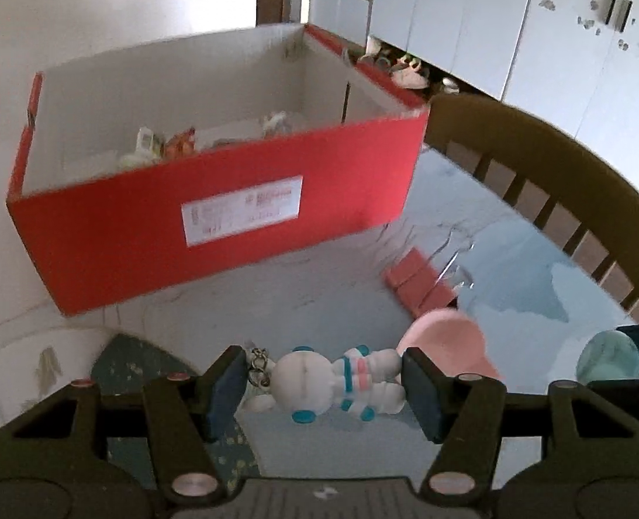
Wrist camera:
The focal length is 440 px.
<question>Camera distance of the surface at (x=595, y=11)? A rough figure will do.</question>
<answer>The surface at (x=595, y=11) sits 1216 millimetres from the camera.</answer>
<question>I need the actual distance from the surface at (x=595, y=11) to the surface at (x=356, y=7), not the on-screen one. A rough figure will do.</question>
<answer>Between the surface at (x=595, y=11) and the surface at (x=356, y=7), the distance is 1425 millimetres.</answer>
<question>I need to know: is the surface at (x=356, y=7) nearer the camera than the surface at (x=621, y=263) is?</question>
<answer>No</answer>
<question>How far away does the surface at (x=145, y=241) sit from the point where this was shot? A rough figure will do.</question>
<answer>The camera's distance to the surface at (x=145, y=241) comes out to 243 millimetres.</answer>
<question>depth of the surface at (x=523, y=313)
A rough figure will do.</question>
<answer>From the lens, the surface at (x=523, y=313) is about 292 millimetres away.</answer>
<question>Is the surface at (x=451, y=469) nearer than 100 millimetres to the camera or not?</question>
<answer>Yes</answer>
<question>For this image, determine the depth of the surface at (x=596, y=209). A rough figure will do.</question>
<answer>Relative to the camera, the surface at (x=596, y=209) sits at a depth of 410 millimetres.</answer>
